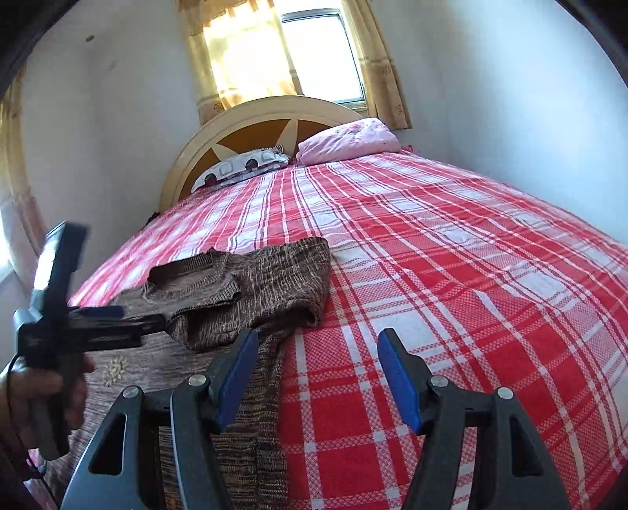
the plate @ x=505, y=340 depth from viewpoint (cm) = not in the image
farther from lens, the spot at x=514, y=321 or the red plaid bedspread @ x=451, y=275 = red plaid bedspread @ x=451, y=275
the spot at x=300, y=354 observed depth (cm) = 18
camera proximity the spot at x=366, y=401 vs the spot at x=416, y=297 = spot at x=366, y=401
